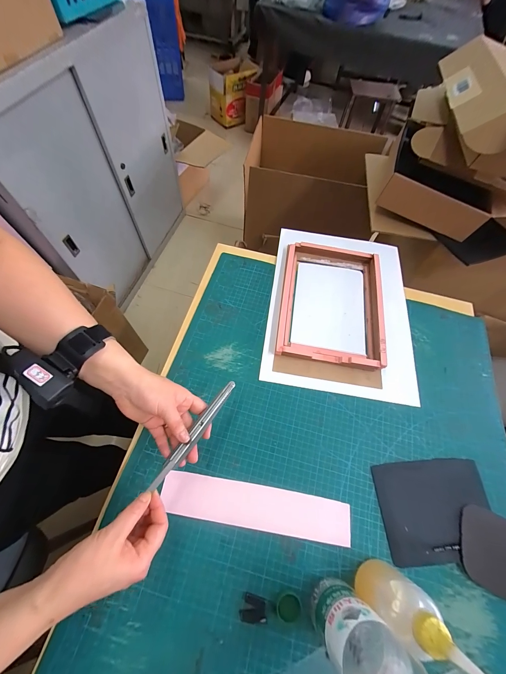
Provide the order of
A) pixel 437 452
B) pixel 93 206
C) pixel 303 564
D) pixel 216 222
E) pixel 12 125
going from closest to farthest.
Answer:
pixel 303 564, pixel 437 452, pixel 12 125, pixel 93 206, pixel 216 222

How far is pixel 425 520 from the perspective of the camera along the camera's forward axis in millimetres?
390

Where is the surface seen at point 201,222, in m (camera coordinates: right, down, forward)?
(-0.356, -0.787, 1.803)

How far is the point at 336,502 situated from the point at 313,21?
197.2 centimetres

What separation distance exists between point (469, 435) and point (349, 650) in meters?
0.36

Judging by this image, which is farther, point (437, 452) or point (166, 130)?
point (166, 130)

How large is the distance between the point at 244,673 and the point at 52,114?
133.4 cm

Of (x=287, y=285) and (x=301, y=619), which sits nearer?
(x=301, y=619)

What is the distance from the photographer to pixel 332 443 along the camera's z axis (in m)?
0.43

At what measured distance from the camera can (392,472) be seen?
420 mm

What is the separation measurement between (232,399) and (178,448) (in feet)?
0.43

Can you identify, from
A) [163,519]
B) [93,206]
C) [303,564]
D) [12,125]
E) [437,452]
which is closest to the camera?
[163,519]

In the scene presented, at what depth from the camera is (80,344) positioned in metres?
0.30

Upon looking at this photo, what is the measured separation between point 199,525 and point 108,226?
4.060ft

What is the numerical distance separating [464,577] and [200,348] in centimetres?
52.0

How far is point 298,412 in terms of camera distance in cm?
45.4

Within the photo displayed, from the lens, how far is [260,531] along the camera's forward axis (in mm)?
372

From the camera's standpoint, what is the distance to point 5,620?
216 millimetres

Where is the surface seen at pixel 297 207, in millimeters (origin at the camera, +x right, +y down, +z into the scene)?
(195, -566, 1141)

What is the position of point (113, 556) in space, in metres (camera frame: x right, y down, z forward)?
(-0.138, 0.217, 0.259)

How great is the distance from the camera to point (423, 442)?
44.2 cm

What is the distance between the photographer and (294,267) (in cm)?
59.9

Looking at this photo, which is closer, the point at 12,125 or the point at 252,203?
the point at 12,125
